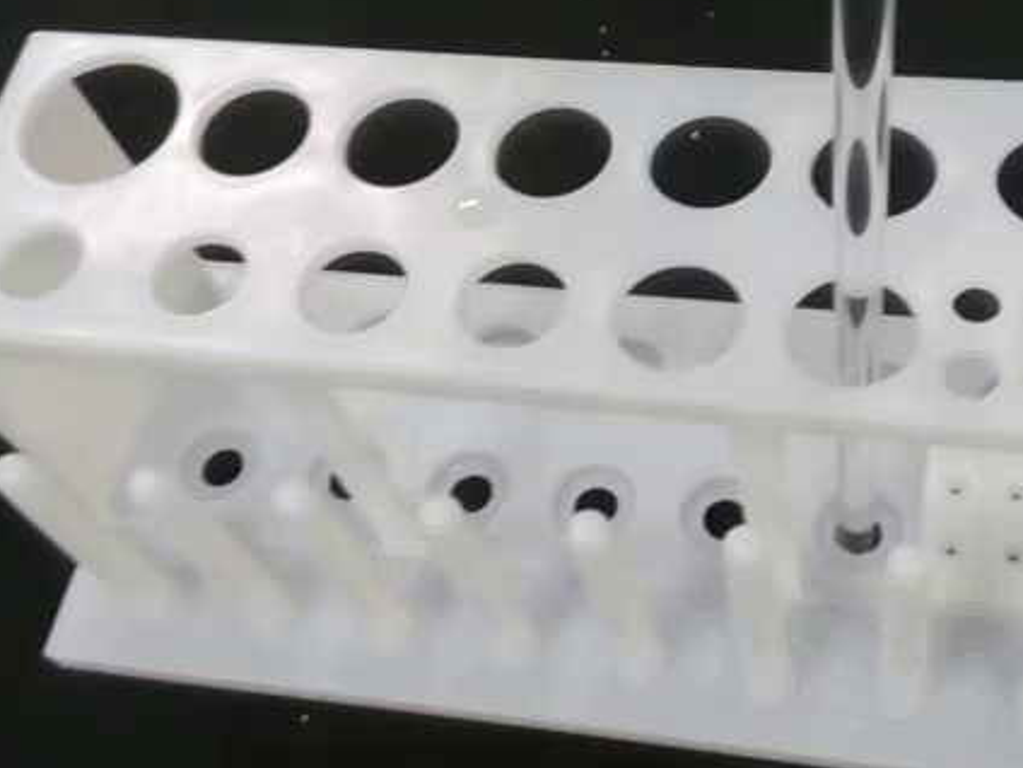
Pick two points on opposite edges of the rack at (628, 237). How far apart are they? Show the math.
Real size ~ 13.3 cm
Edges: (528, 724), (617, 63)
Size in the image = sqrt((617 - 528)**2 + (724 - 63)**2) = 667 px
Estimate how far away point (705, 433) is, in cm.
32.5
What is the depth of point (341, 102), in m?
0.27
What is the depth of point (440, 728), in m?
0.30
